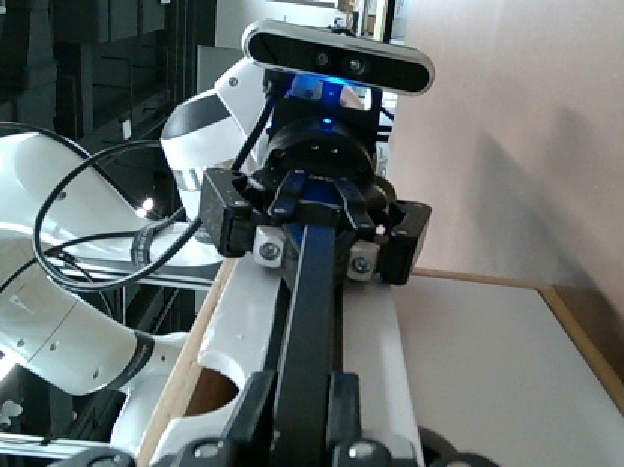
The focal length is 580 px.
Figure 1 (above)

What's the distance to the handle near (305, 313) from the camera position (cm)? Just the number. 18.1
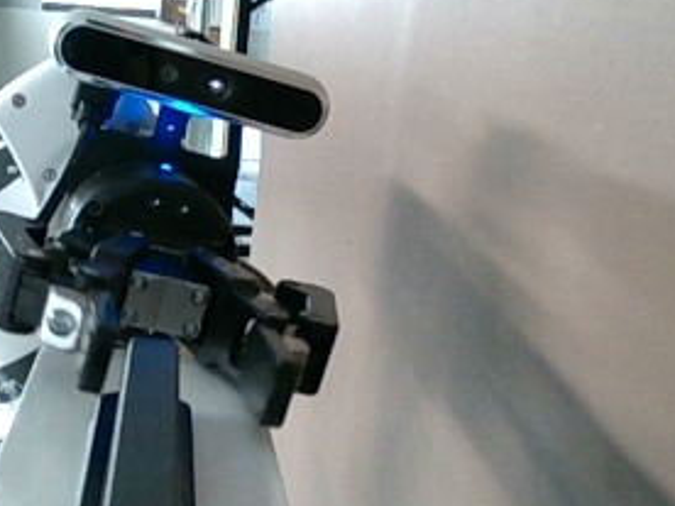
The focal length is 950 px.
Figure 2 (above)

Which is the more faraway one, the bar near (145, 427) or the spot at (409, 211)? spot at (409, 211)
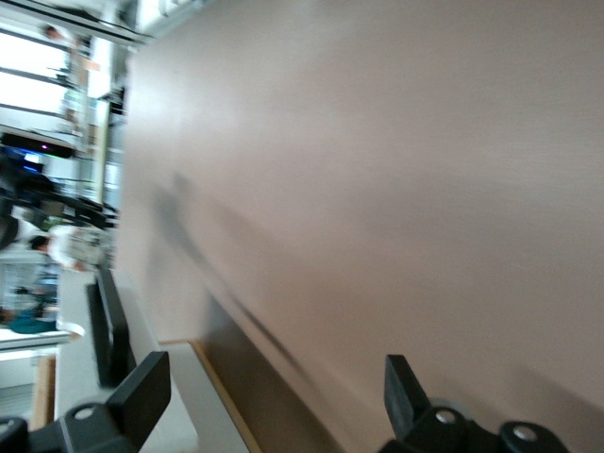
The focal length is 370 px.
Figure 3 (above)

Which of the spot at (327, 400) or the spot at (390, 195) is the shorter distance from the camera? spot at (390, 195)
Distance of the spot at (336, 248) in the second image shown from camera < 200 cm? Yes.
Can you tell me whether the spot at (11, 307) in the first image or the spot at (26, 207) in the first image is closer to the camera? spot at (26, 207) in the first image
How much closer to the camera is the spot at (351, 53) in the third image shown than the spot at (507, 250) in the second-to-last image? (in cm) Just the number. 14.0
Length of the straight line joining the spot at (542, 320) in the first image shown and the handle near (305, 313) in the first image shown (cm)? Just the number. 20.1
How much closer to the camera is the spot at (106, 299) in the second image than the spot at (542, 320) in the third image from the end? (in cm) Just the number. 6.2
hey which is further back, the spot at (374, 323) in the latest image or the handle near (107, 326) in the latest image handle near (107, 326) in the latest image
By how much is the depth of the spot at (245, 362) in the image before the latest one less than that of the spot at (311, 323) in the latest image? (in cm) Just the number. 4.9
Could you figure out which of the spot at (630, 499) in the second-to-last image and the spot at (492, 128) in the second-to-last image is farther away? spot at (492, 128) in the second-to-last image
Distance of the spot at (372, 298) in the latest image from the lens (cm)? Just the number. 25.8
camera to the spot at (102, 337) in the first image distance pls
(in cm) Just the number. 79.0
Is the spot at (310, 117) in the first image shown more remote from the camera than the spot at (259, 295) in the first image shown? Yes.
